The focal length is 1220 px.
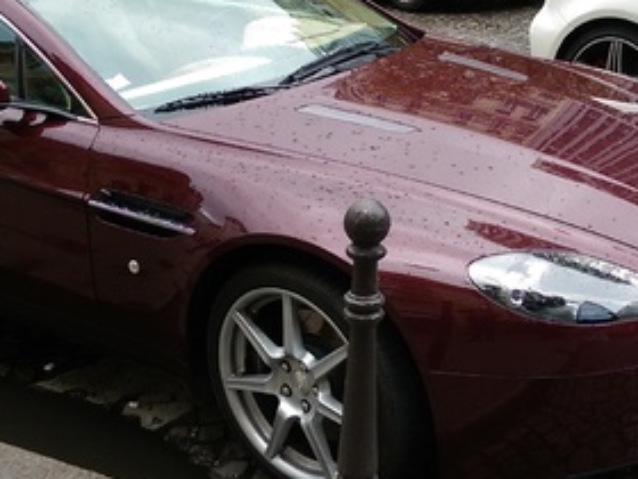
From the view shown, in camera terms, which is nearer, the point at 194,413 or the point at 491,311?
the point at 491,311

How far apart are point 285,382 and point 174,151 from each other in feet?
2.36

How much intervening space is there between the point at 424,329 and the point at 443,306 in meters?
0.07

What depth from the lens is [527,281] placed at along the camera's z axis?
2.91 metres

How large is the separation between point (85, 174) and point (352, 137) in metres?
0.79

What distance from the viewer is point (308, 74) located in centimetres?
393

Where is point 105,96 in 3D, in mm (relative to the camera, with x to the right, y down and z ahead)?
(-637, -426, 3623)

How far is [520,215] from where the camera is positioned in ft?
10.1

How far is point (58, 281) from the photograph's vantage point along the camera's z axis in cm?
372

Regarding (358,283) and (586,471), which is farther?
(586,471)

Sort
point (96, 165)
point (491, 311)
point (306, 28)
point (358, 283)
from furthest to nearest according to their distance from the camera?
point (306, 28) → point (96, 165) → point (491, 311) → point (358, 283)

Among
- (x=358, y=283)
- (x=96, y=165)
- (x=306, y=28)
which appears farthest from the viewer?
(x=306, y=28)

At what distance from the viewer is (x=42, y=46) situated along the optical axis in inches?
147

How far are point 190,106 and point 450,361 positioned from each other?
47.9 inches

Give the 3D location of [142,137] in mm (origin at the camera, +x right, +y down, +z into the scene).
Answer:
(-510, -293, 3507)

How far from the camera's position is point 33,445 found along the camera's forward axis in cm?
380

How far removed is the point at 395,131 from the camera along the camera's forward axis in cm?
347

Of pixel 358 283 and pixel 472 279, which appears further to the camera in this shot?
pixel 472 279

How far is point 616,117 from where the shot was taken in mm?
3812

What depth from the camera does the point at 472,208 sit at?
3.08 meters

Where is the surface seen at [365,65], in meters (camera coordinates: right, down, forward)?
(0.16, -0.59, 4.09)

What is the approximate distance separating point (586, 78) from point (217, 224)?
1.65 m

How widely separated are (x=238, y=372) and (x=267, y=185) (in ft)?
1.76
